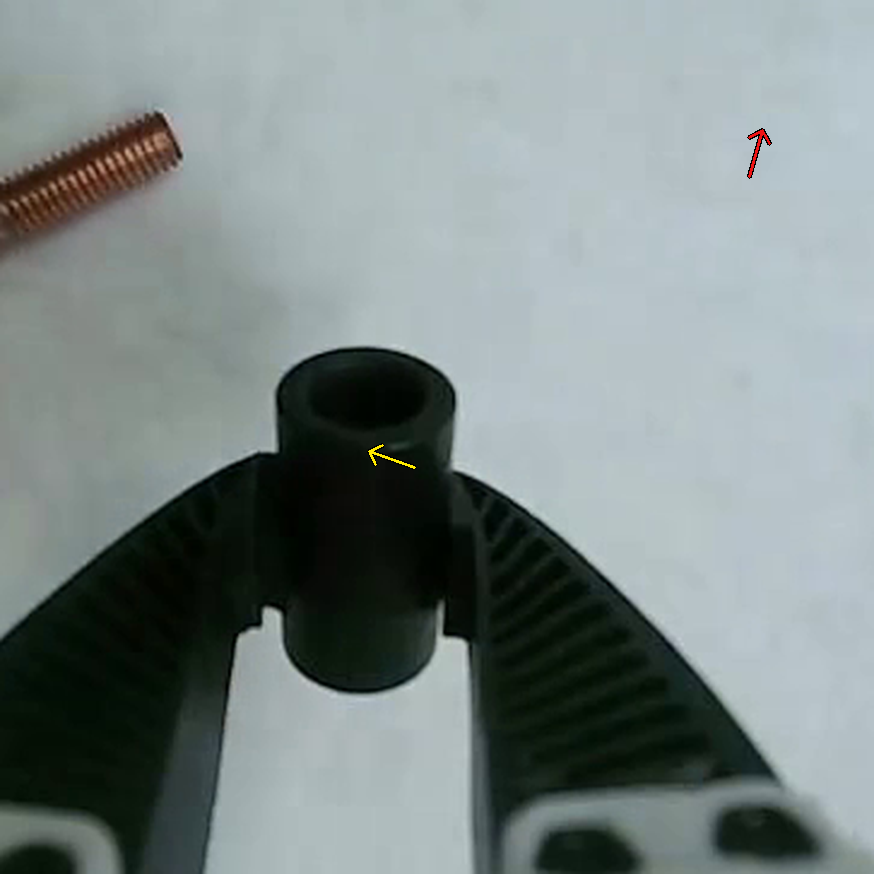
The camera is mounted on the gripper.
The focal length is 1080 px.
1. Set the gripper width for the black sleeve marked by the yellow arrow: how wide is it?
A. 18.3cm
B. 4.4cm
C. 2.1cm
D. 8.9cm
C.
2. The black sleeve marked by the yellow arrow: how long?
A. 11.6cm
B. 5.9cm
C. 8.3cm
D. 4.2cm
D.
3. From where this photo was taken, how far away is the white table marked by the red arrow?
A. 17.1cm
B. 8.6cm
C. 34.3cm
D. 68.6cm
A.
